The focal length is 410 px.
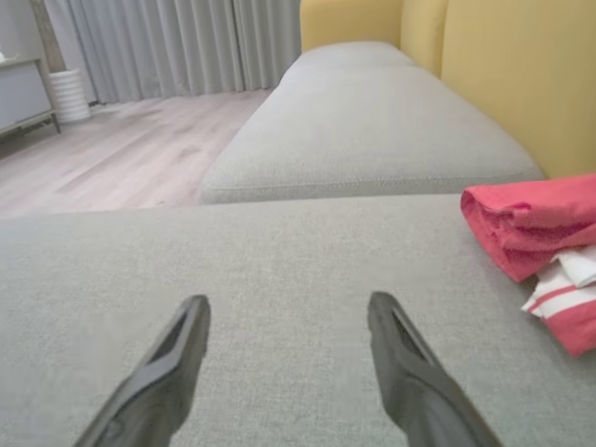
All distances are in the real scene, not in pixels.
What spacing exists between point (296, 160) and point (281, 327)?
17.70 inches

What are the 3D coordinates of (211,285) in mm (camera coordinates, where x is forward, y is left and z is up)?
(306, 66, -47)

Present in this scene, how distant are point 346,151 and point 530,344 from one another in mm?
483

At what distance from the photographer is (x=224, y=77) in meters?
3.714

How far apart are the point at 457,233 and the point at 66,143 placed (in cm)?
281.8

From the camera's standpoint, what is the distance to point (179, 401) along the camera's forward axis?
0.077 meters

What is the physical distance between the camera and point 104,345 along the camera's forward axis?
10.12 inches

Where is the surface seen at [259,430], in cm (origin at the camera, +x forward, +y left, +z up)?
(19.6, 1.9, -10.5)

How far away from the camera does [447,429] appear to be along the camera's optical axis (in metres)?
0.070

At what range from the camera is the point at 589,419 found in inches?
7.54

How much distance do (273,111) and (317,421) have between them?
0.886 m

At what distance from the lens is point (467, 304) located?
26.8cm

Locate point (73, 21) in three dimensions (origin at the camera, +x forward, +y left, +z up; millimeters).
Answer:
(3659, 1956, 1749)

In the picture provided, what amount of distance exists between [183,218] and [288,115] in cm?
52.9

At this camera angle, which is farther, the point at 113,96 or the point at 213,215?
the point at 113,96

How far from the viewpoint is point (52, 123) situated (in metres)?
3.183

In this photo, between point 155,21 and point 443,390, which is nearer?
point 443,390

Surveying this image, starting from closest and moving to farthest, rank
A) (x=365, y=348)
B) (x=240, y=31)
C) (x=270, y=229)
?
1. (x=365, y=348)
2. (x=270, y=229)
3. (x=240, y=31)

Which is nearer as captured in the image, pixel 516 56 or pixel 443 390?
pixel 443 390

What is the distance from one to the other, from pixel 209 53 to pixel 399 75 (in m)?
2.797

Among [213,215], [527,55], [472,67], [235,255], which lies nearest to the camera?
[235,255]

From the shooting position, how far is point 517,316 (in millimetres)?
256

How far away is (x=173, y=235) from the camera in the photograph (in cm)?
39.3
